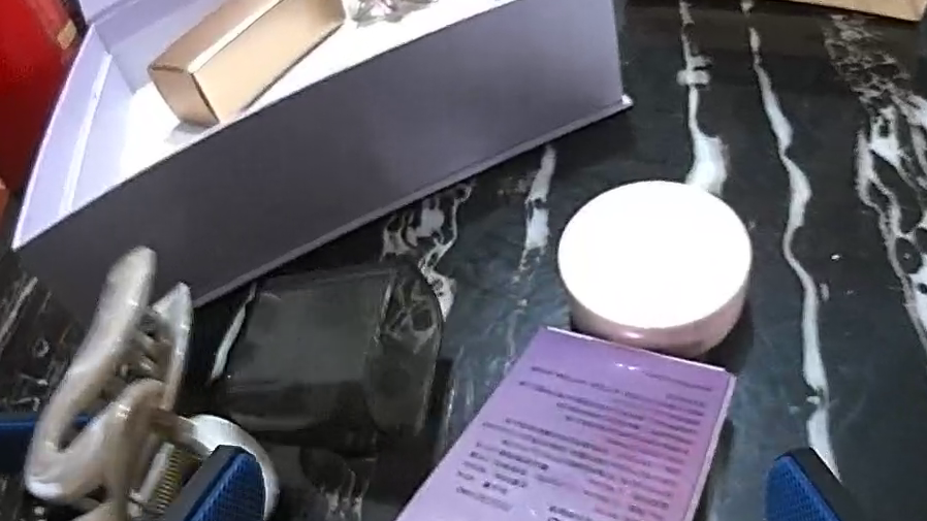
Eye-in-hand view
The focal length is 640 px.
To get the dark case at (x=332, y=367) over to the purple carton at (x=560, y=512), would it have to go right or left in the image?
Right
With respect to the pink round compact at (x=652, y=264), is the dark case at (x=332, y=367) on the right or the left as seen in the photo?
Left
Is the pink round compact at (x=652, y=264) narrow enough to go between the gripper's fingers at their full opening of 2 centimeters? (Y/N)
N
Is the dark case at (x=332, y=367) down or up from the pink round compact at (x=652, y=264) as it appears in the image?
Down
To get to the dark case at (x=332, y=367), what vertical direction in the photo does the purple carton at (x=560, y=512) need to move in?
Up
